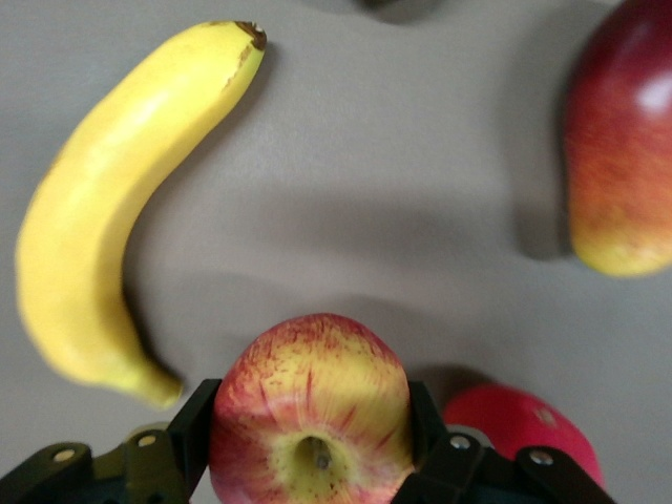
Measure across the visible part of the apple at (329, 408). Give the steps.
True size ~ 6.5 cm
Edges: (214, 408), (410, 408)
Apparent size = 410 - 214 = 196 px
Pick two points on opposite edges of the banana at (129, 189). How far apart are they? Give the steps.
True size ~ 16.4 cm
Edges: (82, 384), (166, 41)
Apparent size = sqrt((166 - 82)**2 + (384 - 41)**2) = 353 px
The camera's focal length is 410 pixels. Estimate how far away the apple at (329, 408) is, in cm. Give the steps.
Distance from the camera = focal length * true size / apparent size = 410 * 6.5 / 196 = 13.6 cm
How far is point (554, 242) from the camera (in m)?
0.211
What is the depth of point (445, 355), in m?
0.223
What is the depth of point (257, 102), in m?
0.198
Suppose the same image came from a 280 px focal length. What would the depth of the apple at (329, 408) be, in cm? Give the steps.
Distance from the camera = focal length * true size / apparent size = 280 * 6.5 / 196 = 9.3 cm
